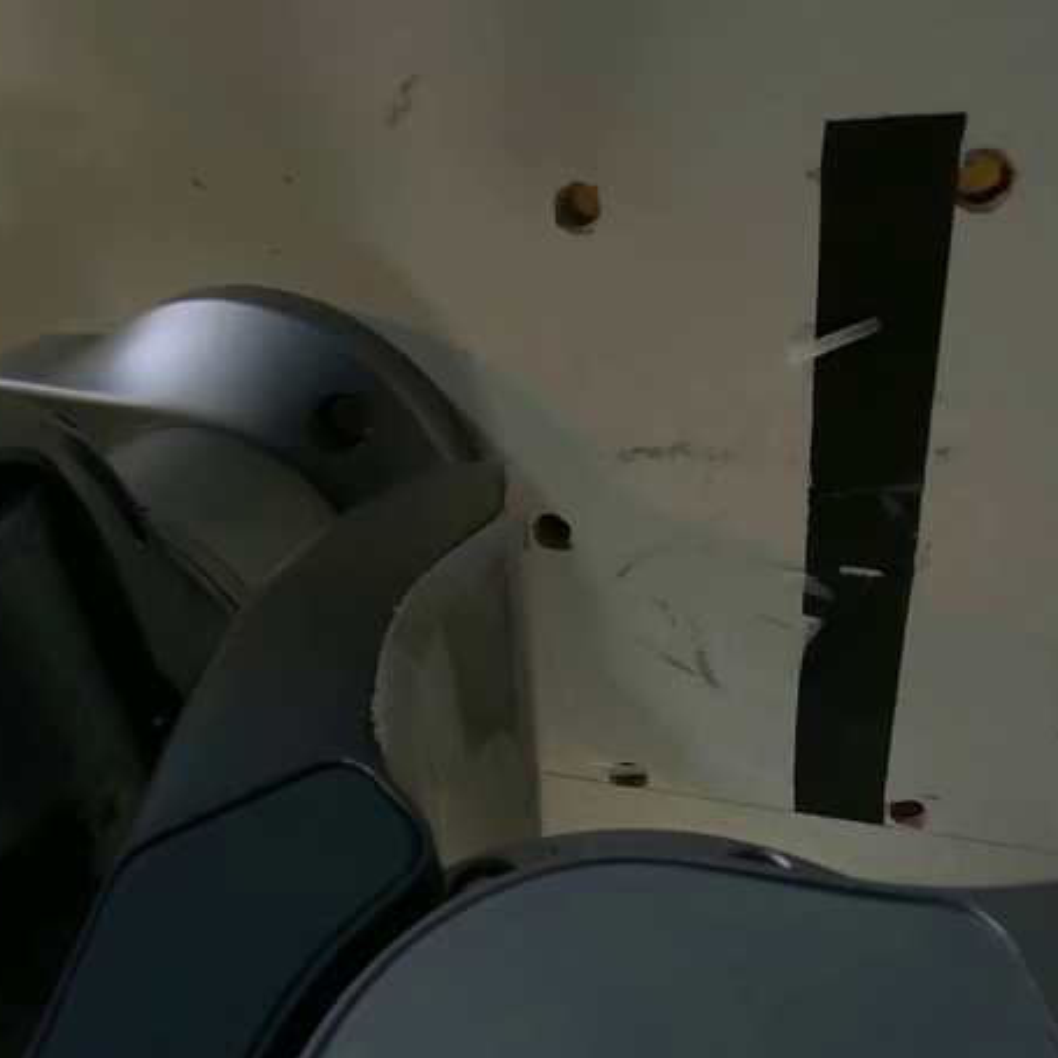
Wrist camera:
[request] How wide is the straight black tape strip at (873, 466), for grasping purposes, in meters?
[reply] Just about 0.020 m.
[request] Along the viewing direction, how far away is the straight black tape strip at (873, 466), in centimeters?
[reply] Depth: 16.9 cm.
